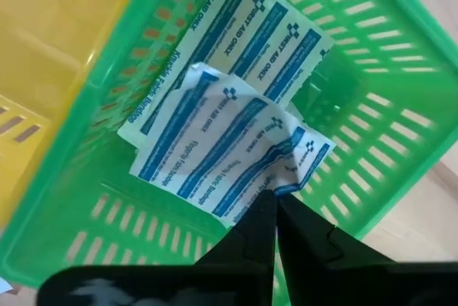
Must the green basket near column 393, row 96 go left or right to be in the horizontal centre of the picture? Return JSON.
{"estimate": "left"}
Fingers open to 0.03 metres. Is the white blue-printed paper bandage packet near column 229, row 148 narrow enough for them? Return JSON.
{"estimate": false}
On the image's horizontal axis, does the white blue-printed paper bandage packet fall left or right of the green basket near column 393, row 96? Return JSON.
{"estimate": "left"}
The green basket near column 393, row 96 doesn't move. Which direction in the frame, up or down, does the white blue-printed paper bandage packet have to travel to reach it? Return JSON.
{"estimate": "up"}
